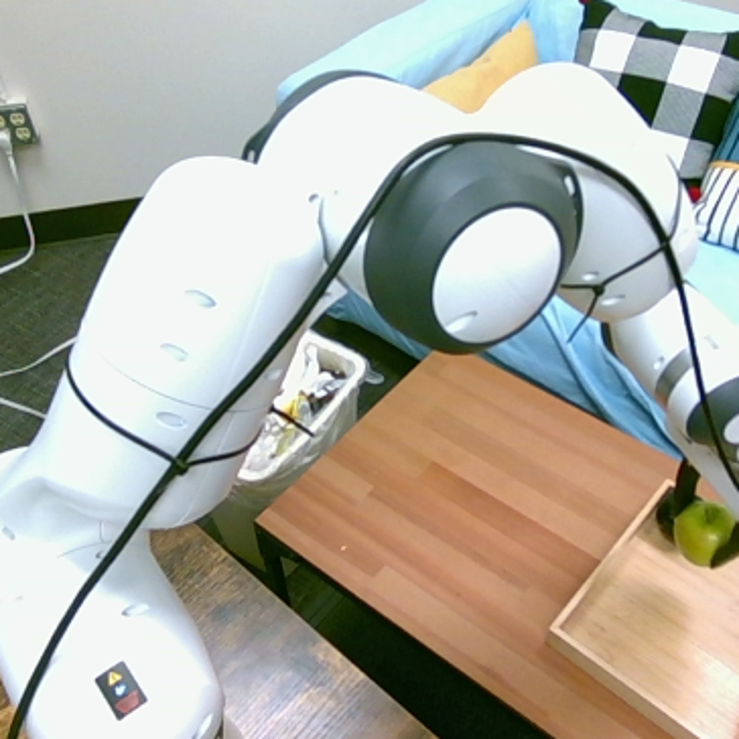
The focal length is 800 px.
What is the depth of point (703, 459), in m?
0.863
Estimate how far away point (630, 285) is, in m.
0.514
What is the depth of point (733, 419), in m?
0.668
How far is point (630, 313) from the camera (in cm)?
54.5
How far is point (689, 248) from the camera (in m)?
0.518
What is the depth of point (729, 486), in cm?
82.7
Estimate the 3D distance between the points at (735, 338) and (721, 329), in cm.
1.9
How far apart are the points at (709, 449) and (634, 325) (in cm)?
20.4
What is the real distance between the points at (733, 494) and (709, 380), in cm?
21.3
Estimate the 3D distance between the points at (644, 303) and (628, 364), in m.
0.227
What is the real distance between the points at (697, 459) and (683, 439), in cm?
2.9
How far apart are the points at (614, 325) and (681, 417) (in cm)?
10.6
